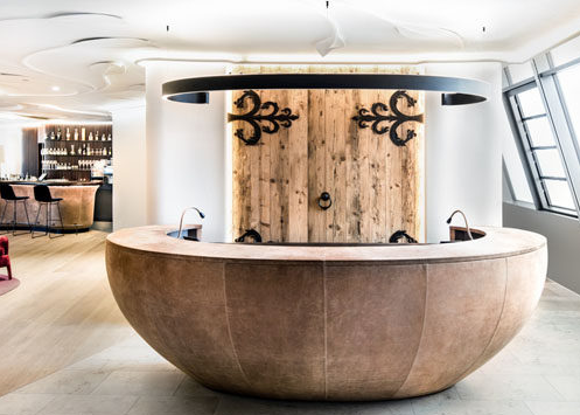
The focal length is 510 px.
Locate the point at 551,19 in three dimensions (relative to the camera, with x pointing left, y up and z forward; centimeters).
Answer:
(-249, 179, 465)

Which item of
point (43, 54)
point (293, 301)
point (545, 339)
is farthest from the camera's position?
point (43, 54)

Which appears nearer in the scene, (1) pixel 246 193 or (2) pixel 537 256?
(2) pixel 537 256

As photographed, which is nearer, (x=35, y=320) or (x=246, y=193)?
(x=35, y=320)

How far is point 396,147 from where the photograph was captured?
6514 millimetres

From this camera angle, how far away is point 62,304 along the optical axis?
6.14m

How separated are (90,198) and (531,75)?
9.73 meters

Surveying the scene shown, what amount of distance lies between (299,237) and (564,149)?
11.4 ft

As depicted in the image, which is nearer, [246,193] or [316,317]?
[316,317]

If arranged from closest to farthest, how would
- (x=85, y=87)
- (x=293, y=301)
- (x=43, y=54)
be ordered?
(x=293, y=301) → (x=43, y=54) → (x=85, y=87)

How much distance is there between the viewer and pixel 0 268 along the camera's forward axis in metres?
7.83

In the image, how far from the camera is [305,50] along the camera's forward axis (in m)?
5.89

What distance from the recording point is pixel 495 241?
3.55 meters

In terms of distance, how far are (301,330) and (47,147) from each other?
559 inches

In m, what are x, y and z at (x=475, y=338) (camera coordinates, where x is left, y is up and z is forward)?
(-1.17, -0.81, 3.25)

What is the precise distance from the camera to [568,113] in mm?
6056

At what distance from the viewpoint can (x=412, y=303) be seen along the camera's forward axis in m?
3.06

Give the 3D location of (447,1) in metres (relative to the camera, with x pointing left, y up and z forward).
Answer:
(-1.34, 1.75, 4.15)

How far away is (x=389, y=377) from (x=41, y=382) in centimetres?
262

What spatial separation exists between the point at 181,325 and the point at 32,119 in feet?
43.4

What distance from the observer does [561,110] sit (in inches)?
241

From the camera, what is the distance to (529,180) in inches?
294

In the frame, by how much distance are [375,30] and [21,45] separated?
3.73m
